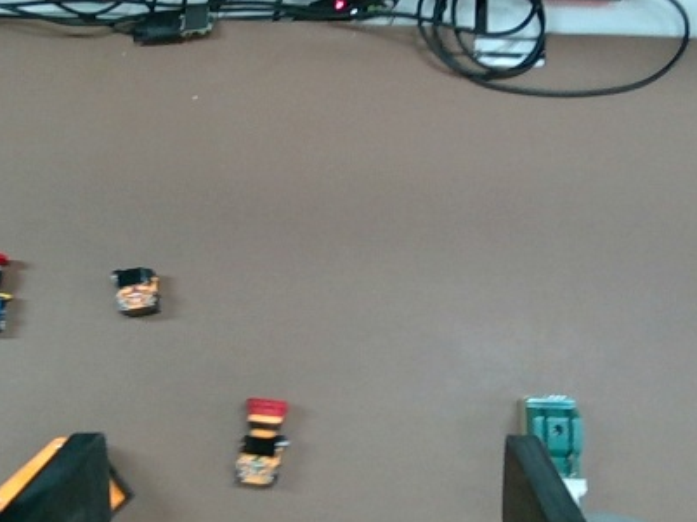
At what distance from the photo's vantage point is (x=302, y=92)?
73.5 centimetres

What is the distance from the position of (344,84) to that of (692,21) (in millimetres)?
406

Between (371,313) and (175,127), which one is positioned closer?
(371,313)

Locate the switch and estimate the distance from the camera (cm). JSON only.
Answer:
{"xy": [555, 429], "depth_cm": 58.2}

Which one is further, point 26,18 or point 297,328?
point 26,18

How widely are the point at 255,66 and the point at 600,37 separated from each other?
38.9cm

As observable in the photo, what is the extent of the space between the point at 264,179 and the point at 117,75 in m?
0.22

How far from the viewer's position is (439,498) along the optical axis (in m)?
0.61

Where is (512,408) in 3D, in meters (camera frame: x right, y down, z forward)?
(0.154, 0.137, 0.633)

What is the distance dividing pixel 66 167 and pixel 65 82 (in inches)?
4.19

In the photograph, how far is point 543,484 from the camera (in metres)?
0.13

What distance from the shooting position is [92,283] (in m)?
0.69

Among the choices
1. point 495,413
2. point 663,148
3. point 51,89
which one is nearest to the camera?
point 495,413

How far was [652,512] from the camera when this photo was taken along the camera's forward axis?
601 millimetres

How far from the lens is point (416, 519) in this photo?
610 mm

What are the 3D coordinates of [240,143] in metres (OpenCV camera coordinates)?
(-0.117, -0.128, 0.724)

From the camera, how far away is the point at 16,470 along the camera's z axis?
2.105ft

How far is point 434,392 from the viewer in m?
0.64
